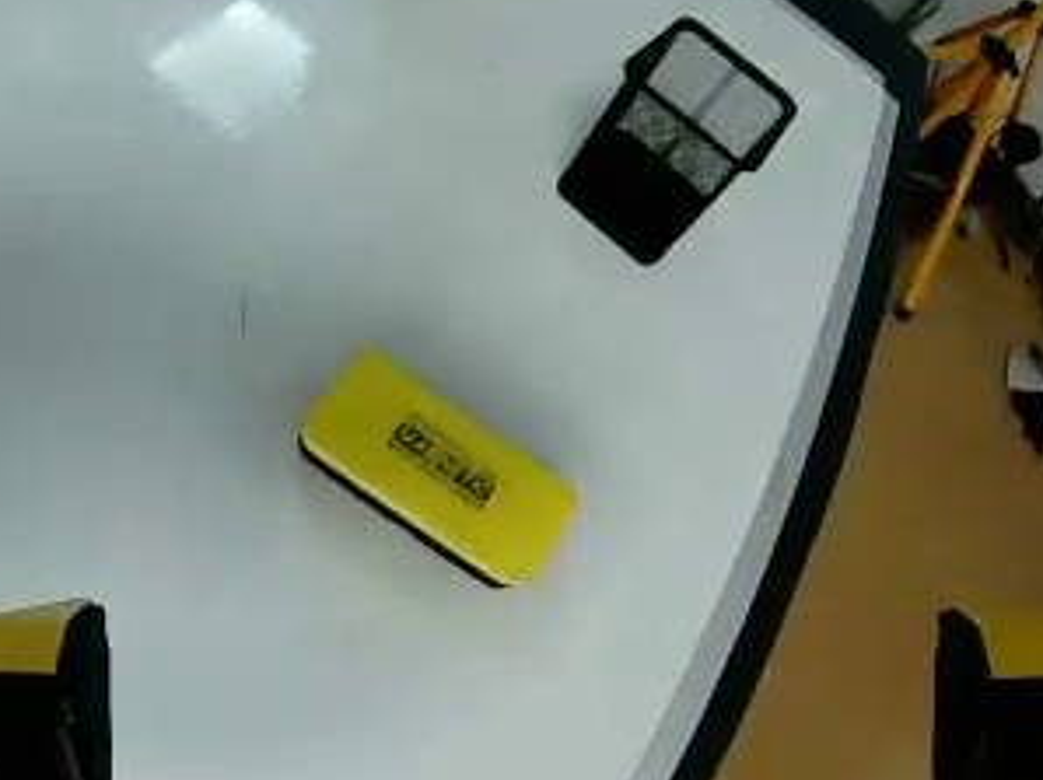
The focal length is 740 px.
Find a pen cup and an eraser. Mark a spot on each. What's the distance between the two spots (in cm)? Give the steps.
Pen cup: pixel (670, 138), depth ≈ 34.1 cm
Eraser: pixel (435, 466), depth ≈ 28.0 cm
Offset in the image plane ≈ 17.6 cm
Depth offset = 34.1 − 28.0 = 6.1 cm
Straight-line distance = √(offset in the image plane² + depth offset²) = √(17.6² + 6.1²) = 18.6 cm
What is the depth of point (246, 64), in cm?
37.7
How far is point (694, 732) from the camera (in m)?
0.29
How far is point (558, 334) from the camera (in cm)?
36.3
